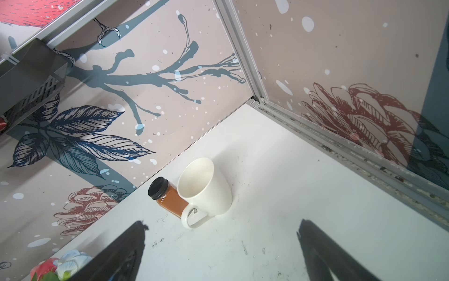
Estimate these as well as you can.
Operator: How much does the wrist need to advance for the fingertips to be even with the brown jar in centimetres?
Robot: 17.7
Operator: Please report the distance between the fingertips and the white mug. In centimetres, please.
Robot: 19.6
Operator: Does reaching the brown jar mean moving the hand left or right?
Robot: left
